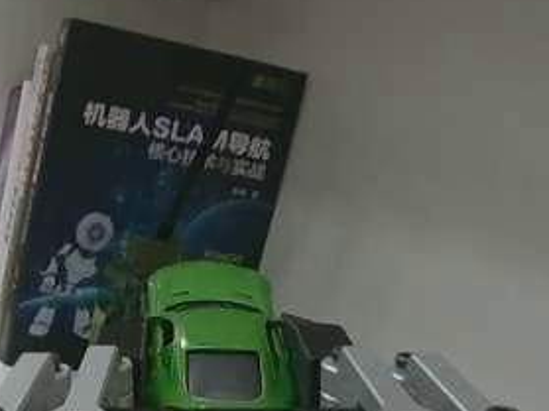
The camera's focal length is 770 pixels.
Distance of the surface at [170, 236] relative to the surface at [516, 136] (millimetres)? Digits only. 234
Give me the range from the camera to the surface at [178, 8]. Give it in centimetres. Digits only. 74.2
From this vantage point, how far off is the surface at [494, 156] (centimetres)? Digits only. 44.5
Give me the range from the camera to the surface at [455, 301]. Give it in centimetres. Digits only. 45.8
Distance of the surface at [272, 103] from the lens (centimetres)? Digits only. 59.3
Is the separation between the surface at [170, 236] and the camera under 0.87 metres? yes
